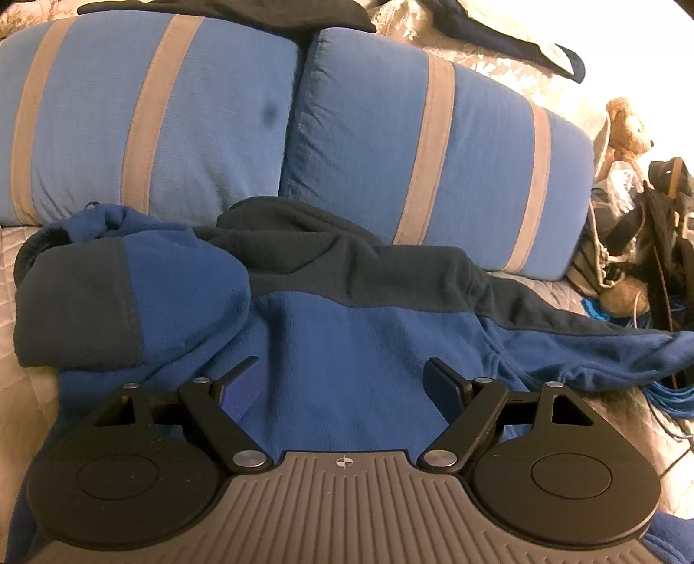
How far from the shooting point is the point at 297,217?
35.2 cm

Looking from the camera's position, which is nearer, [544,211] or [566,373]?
[566,373]

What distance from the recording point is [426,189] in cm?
39.7

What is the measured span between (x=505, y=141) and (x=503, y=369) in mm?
322

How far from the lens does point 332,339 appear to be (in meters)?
0.27

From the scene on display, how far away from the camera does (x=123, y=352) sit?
0.17m

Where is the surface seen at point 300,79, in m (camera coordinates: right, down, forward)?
(-0.063, -0.275, 0.356)

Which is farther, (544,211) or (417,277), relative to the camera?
(544,211)

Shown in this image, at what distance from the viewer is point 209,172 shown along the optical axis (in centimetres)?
33.3

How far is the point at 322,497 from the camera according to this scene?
4.9 centimetres

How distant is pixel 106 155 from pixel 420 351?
414 mm

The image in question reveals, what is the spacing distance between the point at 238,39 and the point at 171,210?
236 millimetres

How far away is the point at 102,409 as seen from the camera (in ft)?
0.22

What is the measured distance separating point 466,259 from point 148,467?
382 millimetres

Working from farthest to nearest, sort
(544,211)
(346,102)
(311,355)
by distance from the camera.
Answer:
(544,211) > (346,102) > (311,355)

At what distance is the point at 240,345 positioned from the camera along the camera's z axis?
0.23m

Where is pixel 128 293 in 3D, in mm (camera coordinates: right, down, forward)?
(-150, 3, 182)

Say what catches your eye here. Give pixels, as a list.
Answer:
- quilted grey cover (6, 311)
- brown teddy bear (626, 126)
